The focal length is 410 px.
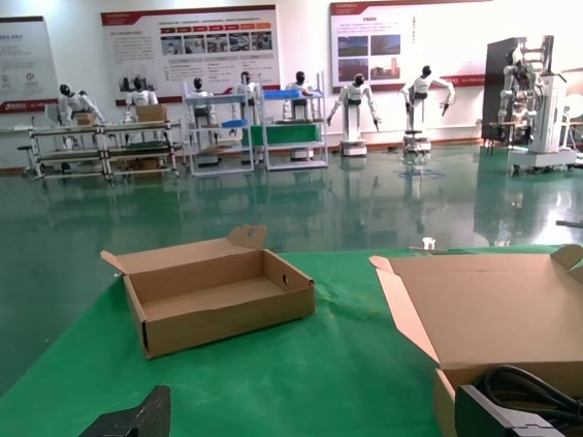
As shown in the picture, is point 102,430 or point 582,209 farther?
point 582,209

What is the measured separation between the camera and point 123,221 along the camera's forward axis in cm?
348.5

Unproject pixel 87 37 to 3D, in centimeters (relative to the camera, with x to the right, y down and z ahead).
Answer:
(-272.6, -240.9, 534.1)

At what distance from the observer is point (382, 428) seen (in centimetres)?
40.1

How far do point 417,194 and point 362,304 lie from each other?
339.6 centimetres

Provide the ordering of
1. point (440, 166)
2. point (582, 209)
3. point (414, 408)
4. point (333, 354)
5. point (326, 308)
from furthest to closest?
point (440, 166)
point (582, 209)
point (326, 308)
point (333, 354)
point (414, 408)

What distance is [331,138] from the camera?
586.1 centimetres

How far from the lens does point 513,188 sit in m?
3.913

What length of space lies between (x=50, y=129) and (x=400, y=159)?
178.87 inches

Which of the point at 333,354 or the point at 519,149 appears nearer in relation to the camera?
the point at 333,354

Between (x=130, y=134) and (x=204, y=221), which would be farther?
(x=130, y=134)

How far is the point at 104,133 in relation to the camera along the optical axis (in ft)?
16.586

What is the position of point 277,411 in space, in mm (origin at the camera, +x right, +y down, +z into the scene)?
(-16, 206, 428)

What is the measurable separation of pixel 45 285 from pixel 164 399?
2673mm

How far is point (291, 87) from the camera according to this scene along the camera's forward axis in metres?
5.615

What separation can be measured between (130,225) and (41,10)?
3.793 meters

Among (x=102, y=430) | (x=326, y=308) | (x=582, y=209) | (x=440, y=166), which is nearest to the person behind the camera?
(x=102, y=430)

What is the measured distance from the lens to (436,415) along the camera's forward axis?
0.403 metres

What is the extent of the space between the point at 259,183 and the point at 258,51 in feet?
7.132

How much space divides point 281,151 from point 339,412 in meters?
5.288

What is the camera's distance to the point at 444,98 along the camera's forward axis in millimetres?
5783

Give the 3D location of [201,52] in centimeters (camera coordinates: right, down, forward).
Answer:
(-123.0, -227.2, 552.4)

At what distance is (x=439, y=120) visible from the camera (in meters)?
6.018
